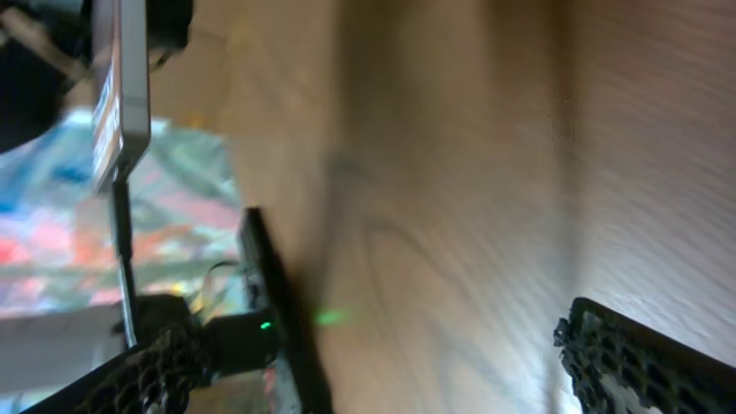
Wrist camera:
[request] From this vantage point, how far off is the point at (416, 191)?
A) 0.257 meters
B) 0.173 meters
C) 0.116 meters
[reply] A
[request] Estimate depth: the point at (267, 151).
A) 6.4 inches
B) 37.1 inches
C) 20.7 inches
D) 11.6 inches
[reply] C
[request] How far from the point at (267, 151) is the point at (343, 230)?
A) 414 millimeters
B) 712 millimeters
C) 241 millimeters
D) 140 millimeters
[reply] C
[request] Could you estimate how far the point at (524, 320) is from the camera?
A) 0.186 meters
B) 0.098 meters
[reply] A
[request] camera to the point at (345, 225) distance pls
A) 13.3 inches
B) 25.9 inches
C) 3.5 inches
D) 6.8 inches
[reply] A
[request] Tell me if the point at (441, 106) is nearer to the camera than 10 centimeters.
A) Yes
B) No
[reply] B
